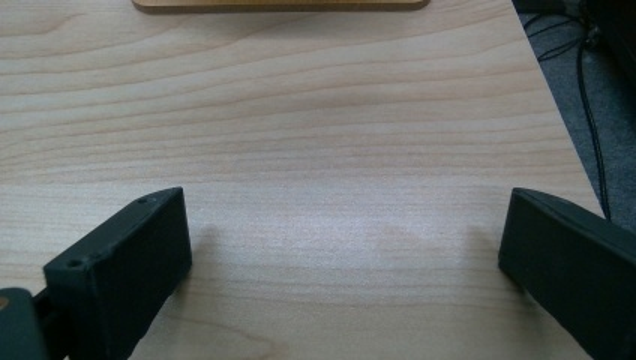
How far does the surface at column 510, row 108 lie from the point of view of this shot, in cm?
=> 12.3 centimeters.
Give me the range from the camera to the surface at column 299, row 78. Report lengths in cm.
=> 12.9 centimeters.
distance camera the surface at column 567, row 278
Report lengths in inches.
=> 2.6 inches.
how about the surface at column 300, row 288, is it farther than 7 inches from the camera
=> Nope.
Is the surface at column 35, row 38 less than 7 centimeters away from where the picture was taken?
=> Nope.
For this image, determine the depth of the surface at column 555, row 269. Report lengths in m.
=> 0.070 meters.
